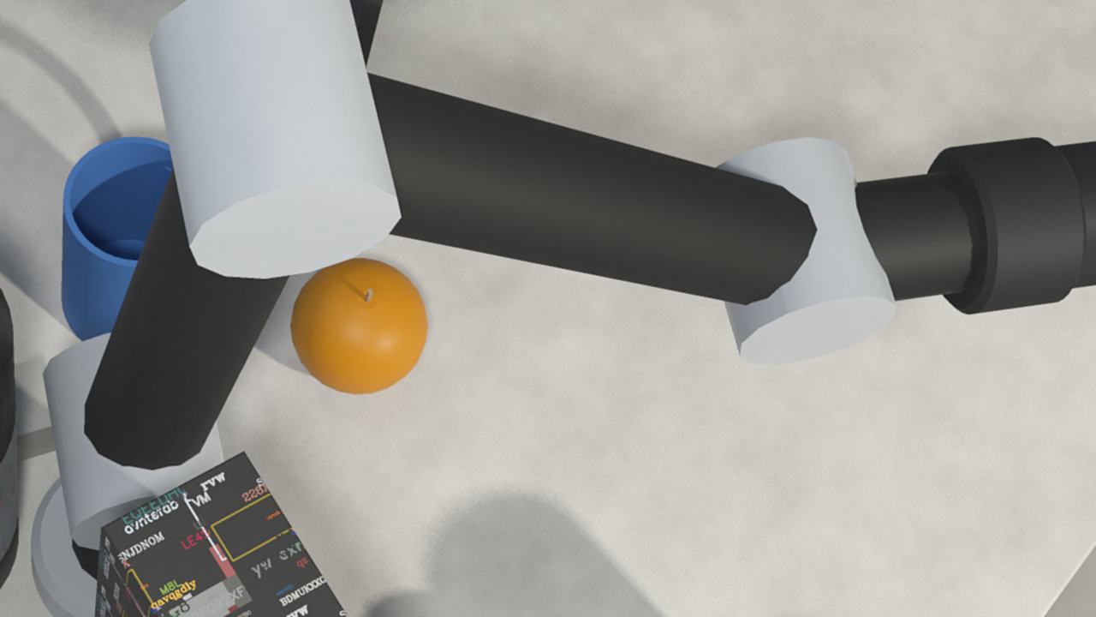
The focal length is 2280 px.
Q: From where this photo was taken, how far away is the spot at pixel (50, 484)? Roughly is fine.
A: Approx. 1068 mm.
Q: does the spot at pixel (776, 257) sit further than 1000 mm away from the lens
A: Nope.
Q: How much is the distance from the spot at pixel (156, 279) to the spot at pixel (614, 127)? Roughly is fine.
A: Approx. 483 mm.
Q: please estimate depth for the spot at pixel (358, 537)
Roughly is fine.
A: Approx. 1088 mm.
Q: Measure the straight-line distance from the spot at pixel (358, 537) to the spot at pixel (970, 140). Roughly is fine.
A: Approx. 413 mm.
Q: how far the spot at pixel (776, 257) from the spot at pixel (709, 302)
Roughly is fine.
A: Approx. 309 mm.
